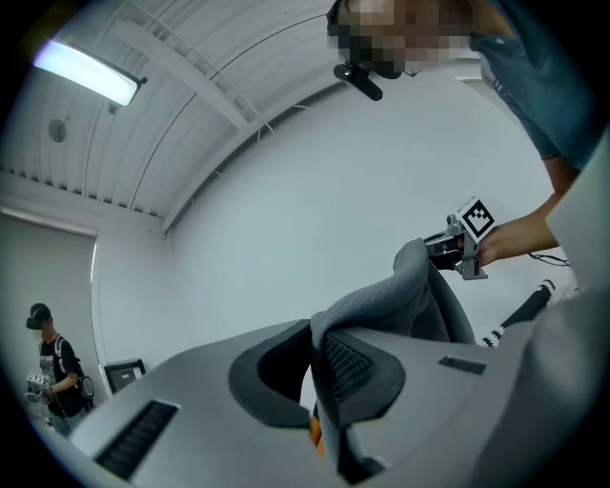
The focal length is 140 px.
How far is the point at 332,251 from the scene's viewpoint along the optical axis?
32.36 inches

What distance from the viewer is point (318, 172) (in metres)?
0.902

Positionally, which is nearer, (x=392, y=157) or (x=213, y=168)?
(x=392, y=157)

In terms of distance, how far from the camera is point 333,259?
0.816 meters

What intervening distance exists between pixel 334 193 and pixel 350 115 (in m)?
0.691

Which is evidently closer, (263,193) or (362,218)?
(362,218)

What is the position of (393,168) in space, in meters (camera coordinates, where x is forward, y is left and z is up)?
(0.723, -0.509, 0.467)

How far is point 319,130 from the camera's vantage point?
3.065ft

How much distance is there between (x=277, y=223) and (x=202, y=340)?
146.0 centimetres

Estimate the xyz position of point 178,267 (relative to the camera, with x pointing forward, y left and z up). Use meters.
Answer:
(1.468, 1.654, -0.270)

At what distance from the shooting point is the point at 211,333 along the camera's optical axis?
1.122 m

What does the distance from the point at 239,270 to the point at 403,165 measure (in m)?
1.354

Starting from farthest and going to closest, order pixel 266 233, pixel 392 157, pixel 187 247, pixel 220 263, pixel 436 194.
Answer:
pixel 187 247 > pixel 220 263 > pixel 266 233 > pixel 392 157 > pixel 436 194

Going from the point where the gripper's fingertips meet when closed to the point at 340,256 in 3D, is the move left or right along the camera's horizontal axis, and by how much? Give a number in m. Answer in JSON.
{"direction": "right", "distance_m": 0.179}

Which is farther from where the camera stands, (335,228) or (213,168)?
(213,168)

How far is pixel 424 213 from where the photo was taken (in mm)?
643

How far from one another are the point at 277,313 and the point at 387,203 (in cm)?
97.0

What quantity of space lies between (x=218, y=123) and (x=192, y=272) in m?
1.560

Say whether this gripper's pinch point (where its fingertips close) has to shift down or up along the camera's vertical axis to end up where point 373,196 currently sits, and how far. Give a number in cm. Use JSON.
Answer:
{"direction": "up", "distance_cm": 33.8}

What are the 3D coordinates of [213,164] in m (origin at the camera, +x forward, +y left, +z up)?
(1.162, 0.941, 0.815)

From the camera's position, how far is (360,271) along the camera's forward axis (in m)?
0.754

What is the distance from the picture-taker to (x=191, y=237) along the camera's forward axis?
1.426 metres

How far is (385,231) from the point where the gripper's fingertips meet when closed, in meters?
0.749

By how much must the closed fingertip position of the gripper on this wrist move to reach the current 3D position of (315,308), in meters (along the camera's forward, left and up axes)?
(0.718, -0.041, -0.322)

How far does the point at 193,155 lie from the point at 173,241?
121.3cm

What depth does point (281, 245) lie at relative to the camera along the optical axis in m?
0.950

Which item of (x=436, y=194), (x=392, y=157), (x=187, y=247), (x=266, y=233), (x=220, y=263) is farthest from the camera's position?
(x=187, y=247)
